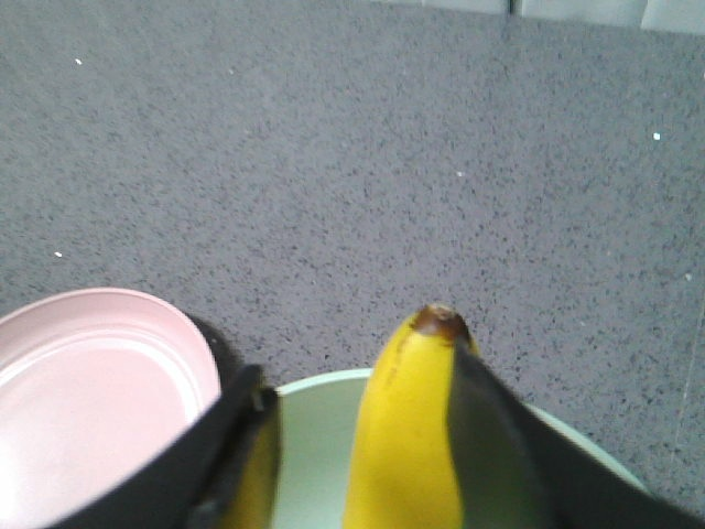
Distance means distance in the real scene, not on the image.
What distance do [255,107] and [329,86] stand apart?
67 millimetres

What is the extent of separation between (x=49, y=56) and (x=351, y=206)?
0.428 metres

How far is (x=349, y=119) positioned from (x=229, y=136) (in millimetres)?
101

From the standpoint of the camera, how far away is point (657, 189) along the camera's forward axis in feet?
1.129

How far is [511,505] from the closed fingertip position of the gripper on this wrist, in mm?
47

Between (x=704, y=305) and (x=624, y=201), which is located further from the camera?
(x=624, y=201)

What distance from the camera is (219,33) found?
56.1 centimetres

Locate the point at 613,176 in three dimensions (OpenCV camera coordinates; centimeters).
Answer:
(17.2, -4.9, 35.6)

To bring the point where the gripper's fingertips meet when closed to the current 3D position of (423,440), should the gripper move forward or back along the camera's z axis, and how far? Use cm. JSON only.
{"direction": "forward", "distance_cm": 3.3}

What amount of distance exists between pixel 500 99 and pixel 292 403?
317mm

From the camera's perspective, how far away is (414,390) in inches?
5.94

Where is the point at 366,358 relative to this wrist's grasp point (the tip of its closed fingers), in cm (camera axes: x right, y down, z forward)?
(0.7, 2.8, 18.7)

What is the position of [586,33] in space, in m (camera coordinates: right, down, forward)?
(0.198, -0.182, 0.456)

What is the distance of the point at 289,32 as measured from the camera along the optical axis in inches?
21.23

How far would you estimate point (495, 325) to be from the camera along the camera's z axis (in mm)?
304

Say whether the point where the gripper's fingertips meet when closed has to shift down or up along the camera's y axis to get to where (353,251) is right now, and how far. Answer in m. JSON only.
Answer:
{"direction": "up", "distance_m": 0.032}

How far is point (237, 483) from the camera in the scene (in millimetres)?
84

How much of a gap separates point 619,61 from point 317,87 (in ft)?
0.798

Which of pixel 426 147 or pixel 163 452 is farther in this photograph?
pixel 426 147

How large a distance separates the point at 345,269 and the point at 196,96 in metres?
0.254

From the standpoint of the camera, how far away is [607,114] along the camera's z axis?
39.3cm

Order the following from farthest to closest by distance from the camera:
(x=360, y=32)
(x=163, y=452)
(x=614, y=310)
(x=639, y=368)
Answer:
1. (x=360, y=32)
2. (x=614, y=310)
3. (x=639, y=368)
4. (x=163, y=452)

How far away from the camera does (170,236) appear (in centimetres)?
38.9

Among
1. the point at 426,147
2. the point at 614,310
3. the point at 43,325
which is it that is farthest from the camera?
the point at 426,147

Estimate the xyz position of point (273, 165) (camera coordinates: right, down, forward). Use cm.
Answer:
(-5.8, -6.7, 42.0)

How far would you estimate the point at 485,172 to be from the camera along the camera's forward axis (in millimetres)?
378

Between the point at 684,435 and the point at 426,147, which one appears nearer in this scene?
the point at 684,435
